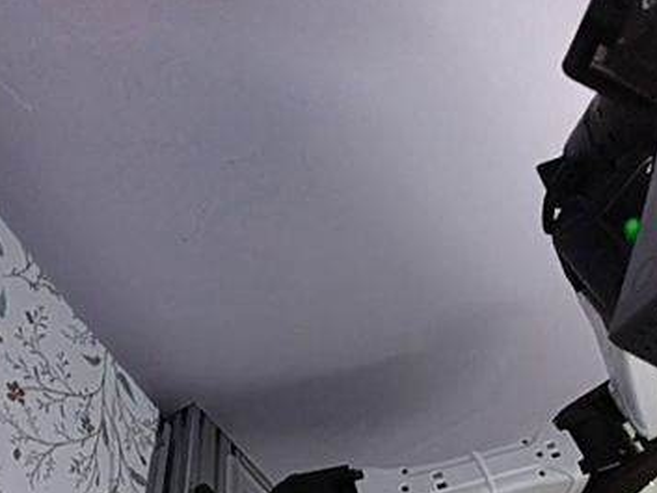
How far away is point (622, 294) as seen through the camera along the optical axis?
14.3 cm

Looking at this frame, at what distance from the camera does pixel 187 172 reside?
0.579 metres

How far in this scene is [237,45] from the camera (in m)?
0.541

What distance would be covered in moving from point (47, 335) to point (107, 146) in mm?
184

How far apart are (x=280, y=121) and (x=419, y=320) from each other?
0.259 metres

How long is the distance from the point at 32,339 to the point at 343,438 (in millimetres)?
391

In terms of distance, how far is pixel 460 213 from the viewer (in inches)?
24.73

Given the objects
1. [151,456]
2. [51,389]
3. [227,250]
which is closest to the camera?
[51,389]

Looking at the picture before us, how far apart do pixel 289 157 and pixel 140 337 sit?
24.3 cm

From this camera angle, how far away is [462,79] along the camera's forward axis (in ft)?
1.892

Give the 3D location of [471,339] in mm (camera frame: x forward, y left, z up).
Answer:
(688, -159, -104)

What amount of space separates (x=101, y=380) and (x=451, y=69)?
425 mm

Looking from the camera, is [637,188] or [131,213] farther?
[131,213]

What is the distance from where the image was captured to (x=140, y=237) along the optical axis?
1.957ft

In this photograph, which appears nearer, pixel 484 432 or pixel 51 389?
pixel 51 389

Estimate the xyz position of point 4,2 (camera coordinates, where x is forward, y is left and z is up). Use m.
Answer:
(0.498, 0.296, 0.220)

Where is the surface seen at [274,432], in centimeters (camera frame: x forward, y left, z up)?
(70.4, 6.3, -21.3)

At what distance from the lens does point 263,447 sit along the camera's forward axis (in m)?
0.710

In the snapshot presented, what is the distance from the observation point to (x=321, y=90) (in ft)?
1.856

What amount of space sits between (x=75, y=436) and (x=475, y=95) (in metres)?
0.463

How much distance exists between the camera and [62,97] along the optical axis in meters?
0.539

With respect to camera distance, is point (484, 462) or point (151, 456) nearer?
point (484, 462)

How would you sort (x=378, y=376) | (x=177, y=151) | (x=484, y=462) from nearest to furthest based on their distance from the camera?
(x=484, y=462) < (x=177, y=151) < (x=378, y=376)
